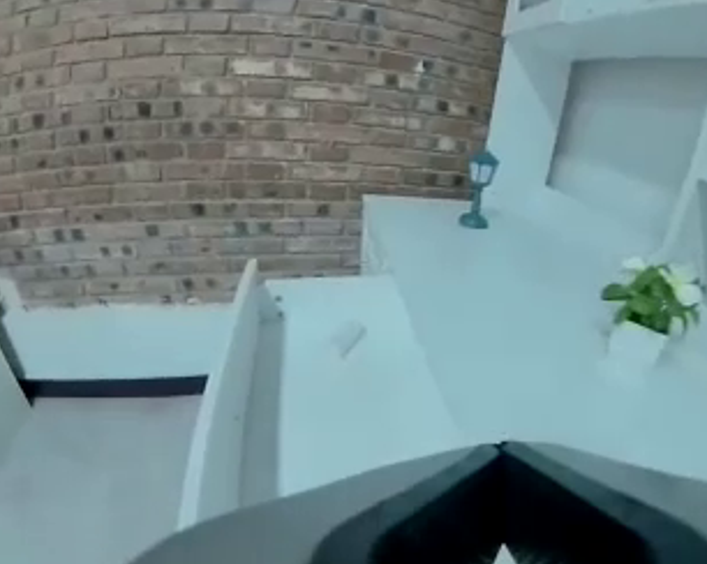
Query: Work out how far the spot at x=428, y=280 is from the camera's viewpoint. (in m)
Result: The depth is 0.56 m.
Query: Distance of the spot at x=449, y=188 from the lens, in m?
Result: 1.15 m, roughly.
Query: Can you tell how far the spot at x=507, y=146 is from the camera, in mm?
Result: 950 mm.
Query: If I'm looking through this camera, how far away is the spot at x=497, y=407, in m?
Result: The camera is 0.32 m from the spot at x=497, y=407.
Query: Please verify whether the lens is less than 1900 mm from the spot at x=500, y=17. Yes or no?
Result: yes
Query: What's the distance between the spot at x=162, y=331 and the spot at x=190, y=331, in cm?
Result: roughly 10 cm
